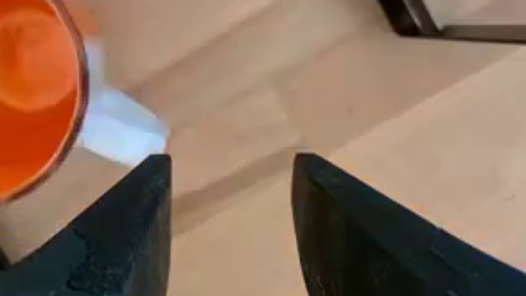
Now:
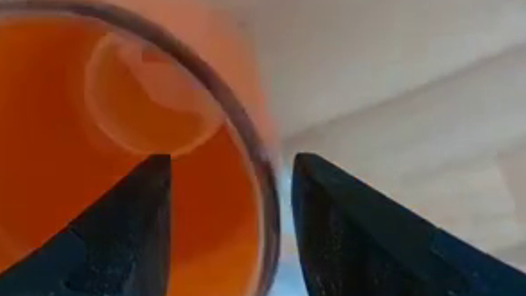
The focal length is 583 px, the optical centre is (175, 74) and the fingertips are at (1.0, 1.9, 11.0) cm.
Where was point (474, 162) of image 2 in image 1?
[257, 89]
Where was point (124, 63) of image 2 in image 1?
[11, 37]
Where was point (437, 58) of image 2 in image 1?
[220, 20]
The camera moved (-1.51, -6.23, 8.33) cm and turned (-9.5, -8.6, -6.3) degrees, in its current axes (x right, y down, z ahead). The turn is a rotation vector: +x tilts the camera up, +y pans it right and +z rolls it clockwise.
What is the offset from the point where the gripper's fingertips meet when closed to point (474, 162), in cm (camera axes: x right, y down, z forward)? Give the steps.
In image 1: (257, 89)
Lens distortion: small
Without the rotation = (257, 89) rotated by (9.5, 8.6, 6.3) degrees = (353, 5)
Shift in y = 5 − 162 = -157 px
Pixels from centre = 5 − 74 = -69 px
Depth = (focal length × move down − pixels from centre × move ahead) / shift = (583 × (-6.23) − (-69) × 8.33) / (-157) = (-3632.09 − (-574.77)) / (-157) = -3057.32 / (-157) = 19.5 cm
Right of the camera = (x − centre x) × depth / focal length = (474 − 175) × 19.5 / 583 = 10.0 cm
Down from the camera = (y − centre y) × depth / focal length = (162 − 74) × 19.5 / 583 = 2.9 cm
Offset = (right, down, depth) − fingertips = (10.0, 2.9, 19.5) − (1.0, 1.9, 11.0) = (9.0, 1.0, 8.5) cm
Would the fingertips close on that exact spot? no
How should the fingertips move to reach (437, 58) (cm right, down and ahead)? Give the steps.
In image 1: (220, 20)
Lens distortion: small
Without the rotation = (220, 20) rotated by (9.5, 8.6, 6.3) degrees = (324, -72)
Shift in y = -72 − 58 = -130 px
Pixels from centre = -72 − 74 = -146 px
Depth = (focal length × move down − pixels from centre × move ahead) / shift = (583 × (-6.23) − (-146) × 8.33) / (-130) = (-3632.09 − (-1216.18)) / (-130) = -2415.91 / (-130) = 18.6 cm
Right of the camera = (x − centre x) × depth / focal length = (437 − 175) × 18.6 / 583 = 8.4 cm
Down from the camera = (y − centre y) × depth / focal length = (58 − 74) × 18.6 / 583 = -0.5 cm
Offset = (right, down, depth) − fingertips = (8.4, -0.5, 18.6) − (1.0, 1.9, 11.0) = (7.4, -2.4, 7.6) cm
Would the fingertips close on that exact spot? no
